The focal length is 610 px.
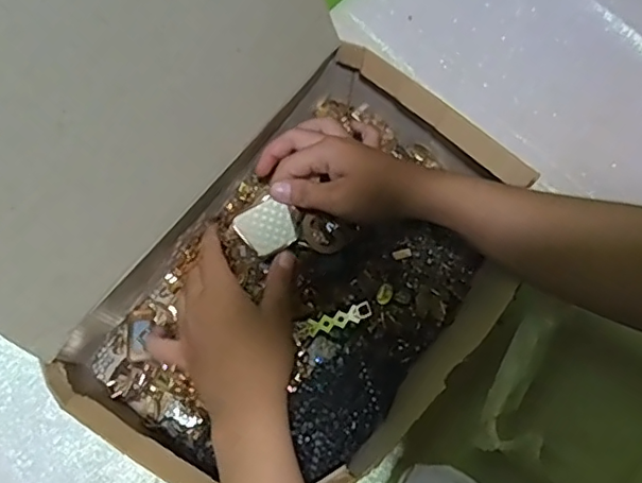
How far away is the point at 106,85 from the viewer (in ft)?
1.179

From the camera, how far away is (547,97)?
0.588 metres

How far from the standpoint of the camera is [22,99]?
12.99 inches

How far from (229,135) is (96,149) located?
10.0cm

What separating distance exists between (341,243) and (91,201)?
0.615 ft

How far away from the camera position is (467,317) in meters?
0.463

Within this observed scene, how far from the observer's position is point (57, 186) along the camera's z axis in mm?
368

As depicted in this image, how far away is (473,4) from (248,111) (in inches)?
12.08

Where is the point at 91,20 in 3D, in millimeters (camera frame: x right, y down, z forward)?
(-126, -122, 339)

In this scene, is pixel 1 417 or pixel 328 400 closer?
pixel 328 400

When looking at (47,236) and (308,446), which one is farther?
(308,446)

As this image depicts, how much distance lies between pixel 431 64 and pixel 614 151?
7.50 inches

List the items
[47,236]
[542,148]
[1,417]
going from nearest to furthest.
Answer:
[47,236]
[1,417]
[542,148]

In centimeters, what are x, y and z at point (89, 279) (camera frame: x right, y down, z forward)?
(-15.2, 2.5, 40.3)

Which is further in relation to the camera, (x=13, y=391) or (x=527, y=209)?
(x=13, y=391)

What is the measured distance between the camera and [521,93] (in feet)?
1.937

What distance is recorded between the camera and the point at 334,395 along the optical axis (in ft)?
1.431

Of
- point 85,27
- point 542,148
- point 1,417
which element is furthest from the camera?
point 542,148

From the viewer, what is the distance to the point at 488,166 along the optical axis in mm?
462

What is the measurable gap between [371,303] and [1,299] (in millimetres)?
254

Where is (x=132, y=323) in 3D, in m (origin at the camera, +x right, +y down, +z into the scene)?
(-0.153, 0.066, 0.499)

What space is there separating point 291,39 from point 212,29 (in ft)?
0.217

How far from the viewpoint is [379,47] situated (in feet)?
1.977
